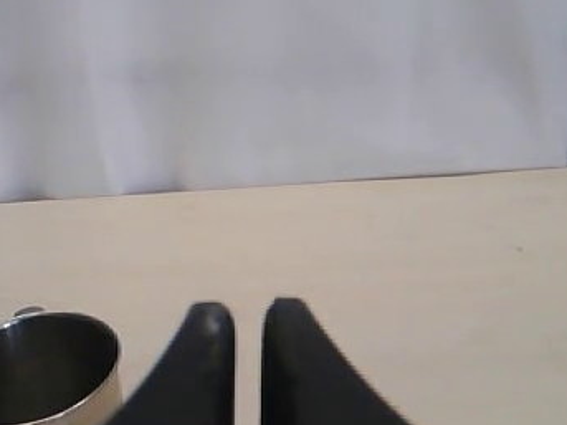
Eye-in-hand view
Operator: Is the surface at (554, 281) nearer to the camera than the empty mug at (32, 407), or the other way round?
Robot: empty mug at (32, 407)
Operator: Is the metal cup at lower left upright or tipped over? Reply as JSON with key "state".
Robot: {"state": "upright"}
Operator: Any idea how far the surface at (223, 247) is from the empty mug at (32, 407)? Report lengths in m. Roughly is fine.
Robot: 0.24
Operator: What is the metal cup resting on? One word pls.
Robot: Table
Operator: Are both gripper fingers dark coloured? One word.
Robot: Yes
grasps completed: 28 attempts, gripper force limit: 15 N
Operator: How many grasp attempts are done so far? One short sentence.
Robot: 28 grasp attempts have been completed.
